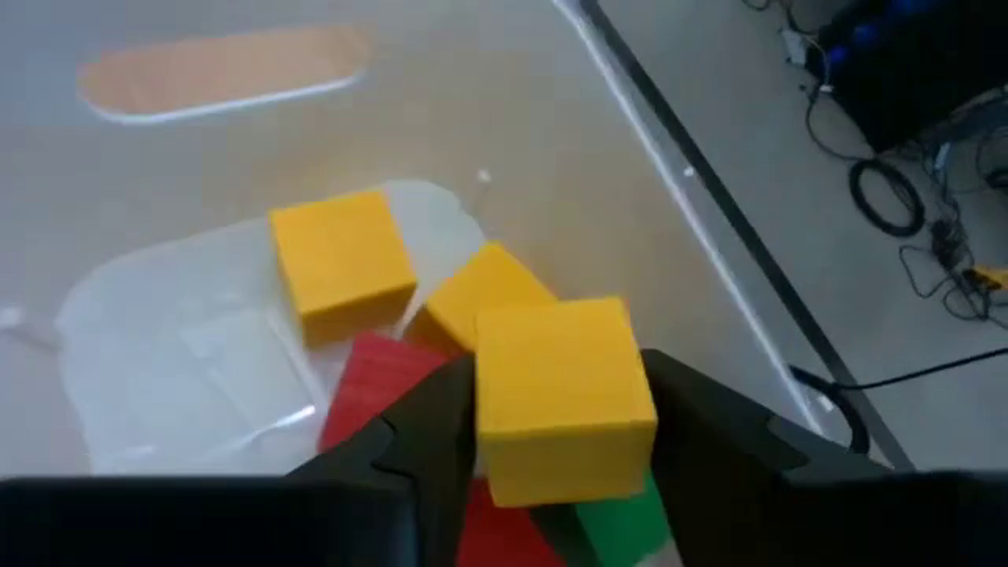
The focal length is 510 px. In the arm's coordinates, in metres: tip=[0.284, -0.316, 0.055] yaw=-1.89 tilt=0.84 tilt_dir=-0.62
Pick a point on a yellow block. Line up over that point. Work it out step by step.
Yellow block: at (564, 407)
Spot straight below the gripper: (557, 372)
Gap right in the picture ≈ -0.008 m
Gap up in the picture ≈ -0.012 m
Picture right, in the arm's axes = (cos(yaw), sin(yaw)) = (cos(-1.89), sin(-1.89)) = (-0.314, -0.949)
Picture up, in the arm's axes = (-sin(yaw), cos(yaw)) = (0.949, -0.314)
Move = gap right × picture right + gap up × picture up = -0.008 × (-0.314, -0.949) + (-0.012) × (0.949, -0.314) = (-0.009, 0.011) m
Target = tip + move = (0.284, -0.316) + (-0.009, 0.011) = (0.275, -0.305) m
Length of the move = √((-0.009)² + 0.011²) = 0.014 m
Lined up already (within 0.02 m)? 0.014 < 0.02, so yes
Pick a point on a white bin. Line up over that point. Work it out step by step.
White bin: at (484, 109)
Spot straight below the gripper: (557, 372)
Gap right in the picture ≈ -0.016 m
Gap up in the picture ≈ 0.074 m
Picture right, in the arm's axes = (cos(yaw), sin(yaw)) = (cos(-1.89), sin(-1.89)) = (-0.314, -0.949)
Picture up, in the arm's axes = (-sin(yaw), cos(yaw)) = (0.949, -0.314)
Move = gap right × picture right + gap up × picture up = -0.016 × (-0.314, -0.949) + 0.074 × (0.949, -0.314) = (0.075, -0.008) m
Target = tip + move = (0.284, -0.316) + (0.075, -0.008) = (0.359, -0.324) m
Length of the move = √(0.075² + (-0.008)²) = 0.075 m
Lined up already (within 0.02 m)? 0.075 ≥ 0.02, so no
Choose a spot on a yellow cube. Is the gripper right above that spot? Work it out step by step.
Yellow cube: at (495, 282)
Spot straight below the gripper: (557, 372)
Gap right in the picture ≈ -0.007 m
Gap up in the picture ≈ 0.030 m
Picture right, in the arm's axes = (cos(yaw), sin(yaw)) = (cos(-1.89), sin(-1.89)) = (-0.314, -0.949)
Picture up, in the arm's axes = (-sin(yaw), cos(yaw)) = (0.949, -0.314)
Move = gap right × picture right + gap up × picture up = -0.007 × (-0.314, -0.949) + 0.030 × (0.949, -0.314) = (0.031, -0.003) m
Target = tip + move = (0.284, -0.316) + (0.031, -0.003) = (0.315, -0.319) m
Length of the move = √(0.031² + (-0.003)²) = 0.031 m
Lined up (within 0.02 m)? 0.031 ≥ 0.02, so no
